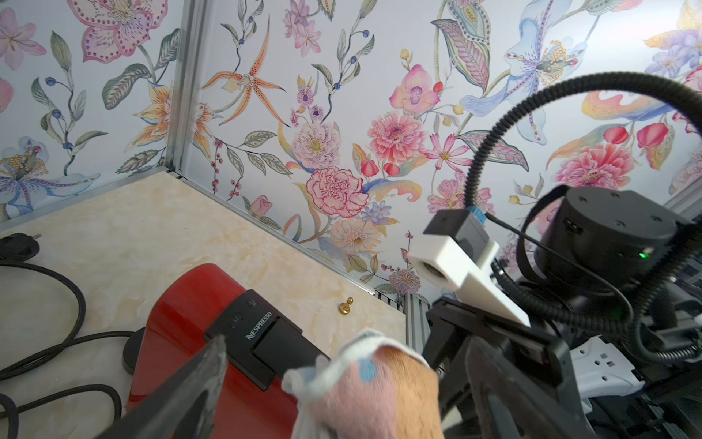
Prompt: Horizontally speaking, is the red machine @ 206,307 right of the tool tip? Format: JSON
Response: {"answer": false}

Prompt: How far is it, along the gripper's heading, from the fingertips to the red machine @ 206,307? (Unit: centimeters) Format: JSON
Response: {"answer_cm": 10.7}

